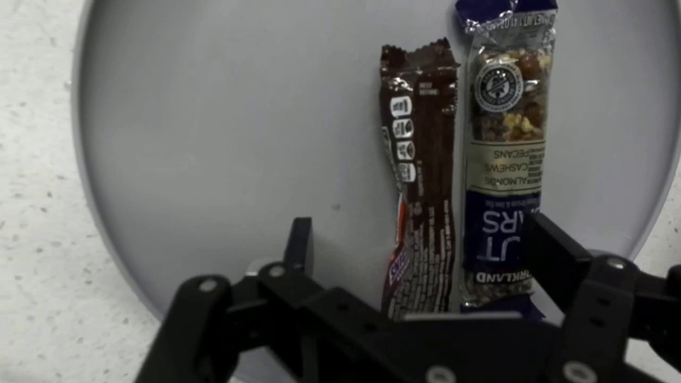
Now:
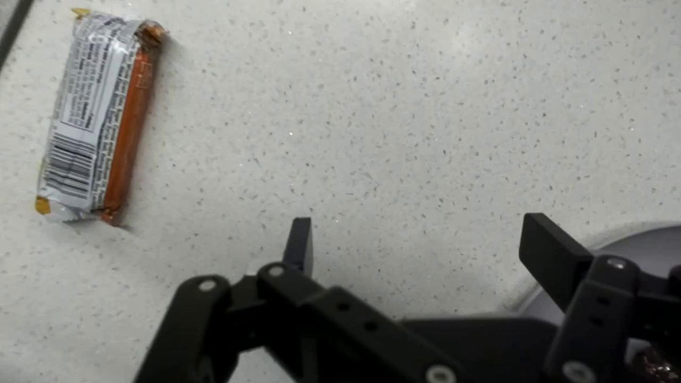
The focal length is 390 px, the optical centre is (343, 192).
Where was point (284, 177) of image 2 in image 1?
out of view
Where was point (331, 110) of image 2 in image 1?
out of view
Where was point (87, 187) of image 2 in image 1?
out of view
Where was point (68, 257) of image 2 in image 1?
out of view
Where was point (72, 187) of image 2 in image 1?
out of view
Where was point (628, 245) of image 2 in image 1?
out of view
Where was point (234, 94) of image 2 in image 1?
out of view
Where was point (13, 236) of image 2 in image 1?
out of view
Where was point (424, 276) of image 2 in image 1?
out of view
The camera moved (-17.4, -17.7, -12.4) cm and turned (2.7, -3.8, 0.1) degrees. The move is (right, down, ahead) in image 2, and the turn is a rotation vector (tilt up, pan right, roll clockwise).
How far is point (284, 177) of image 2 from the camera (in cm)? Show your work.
Same point in image 1: out of view, so can't triangulate
Depth: about 24.8 cm
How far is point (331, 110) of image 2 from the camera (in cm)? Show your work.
Same point in image 1: out of view, so can't triangulate
Depth: about 24.1 cm
